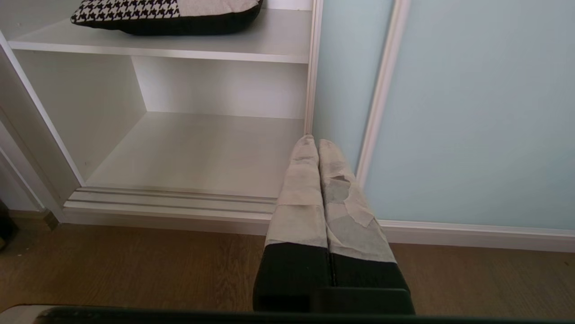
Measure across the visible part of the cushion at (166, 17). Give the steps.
Physical size ~ 39.8 cm
Endpoints: (71, 17), (255, 17)
Apparent size = 255 - 71 = 184 px
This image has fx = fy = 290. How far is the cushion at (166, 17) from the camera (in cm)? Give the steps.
Depth = focal length * physical size / apparent size = 290 * 39.8 / 184 = 62.7 cm
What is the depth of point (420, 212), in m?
0.80
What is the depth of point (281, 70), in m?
1.06
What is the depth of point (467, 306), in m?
0.71
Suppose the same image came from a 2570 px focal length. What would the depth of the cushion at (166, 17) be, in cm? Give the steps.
Depth = focal length * physical size / apparent size = 2570 * 39.8 / 184 = 555.9 cm
